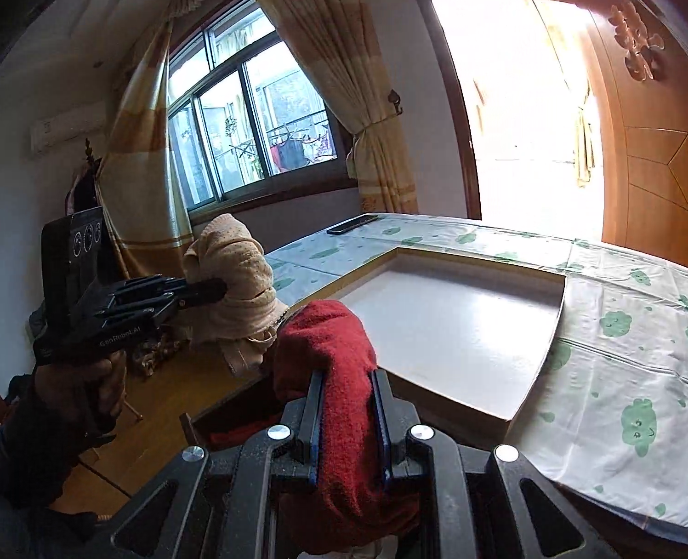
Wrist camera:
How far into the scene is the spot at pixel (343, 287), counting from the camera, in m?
0.441 m
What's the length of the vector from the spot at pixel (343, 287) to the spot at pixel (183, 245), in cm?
190.1 cm
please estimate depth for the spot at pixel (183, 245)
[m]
1.880 m
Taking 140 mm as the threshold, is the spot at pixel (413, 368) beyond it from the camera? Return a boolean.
true
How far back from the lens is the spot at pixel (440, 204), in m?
1.267 m
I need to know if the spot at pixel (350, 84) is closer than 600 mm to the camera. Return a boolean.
false
